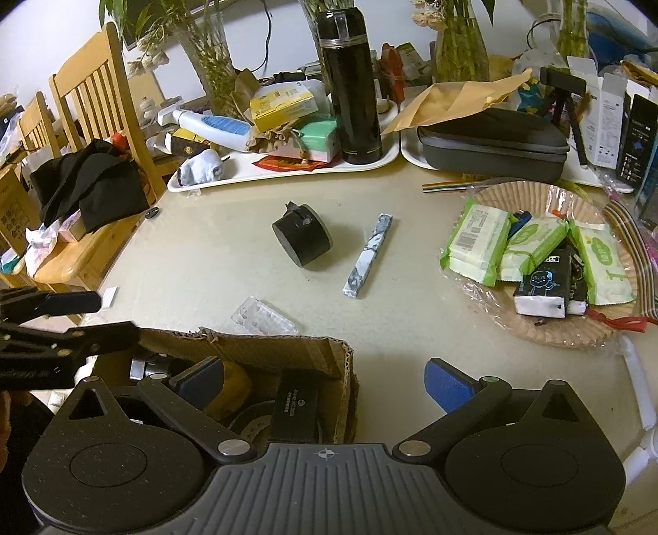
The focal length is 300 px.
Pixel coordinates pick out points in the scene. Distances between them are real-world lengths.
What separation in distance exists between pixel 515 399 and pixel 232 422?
221 mm

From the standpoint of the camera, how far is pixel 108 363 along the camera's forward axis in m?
0.235

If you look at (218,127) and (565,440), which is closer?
(565,440)

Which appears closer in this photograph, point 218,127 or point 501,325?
point 501,325

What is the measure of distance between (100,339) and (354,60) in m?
0.400

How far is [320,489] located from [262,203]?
1.421ft

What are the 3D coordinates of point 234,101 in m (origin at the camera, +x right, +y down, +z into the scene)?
(-0.170, -0.346, 0.487)

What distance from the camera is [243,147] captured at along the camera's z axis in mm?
524

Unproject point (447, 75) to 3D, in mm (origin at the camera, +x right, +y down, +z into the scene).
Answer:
(218, -376, 426)

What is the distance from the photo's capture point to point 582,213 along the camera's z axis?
0.899ft

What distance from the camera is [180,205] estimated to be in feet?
1.624

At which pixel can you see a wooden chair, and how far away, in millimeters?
(94, 102), 618 millimeters

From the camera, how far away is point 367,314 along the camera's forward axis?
0.960 ft

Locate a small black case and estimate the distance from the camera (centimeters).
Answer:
(296, 403), 21.4 centimeters

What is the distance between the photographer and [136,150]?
673 mm

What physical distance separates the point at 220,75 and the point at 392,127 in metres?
0.384

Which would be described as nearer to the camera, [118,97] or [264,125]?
[264,125]

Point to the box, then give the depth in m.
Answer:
(246, 350), 0.229 m

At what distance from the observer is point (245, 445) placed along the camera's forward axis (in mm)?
57

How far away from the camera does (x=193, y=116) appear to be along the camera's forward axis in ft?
1.663
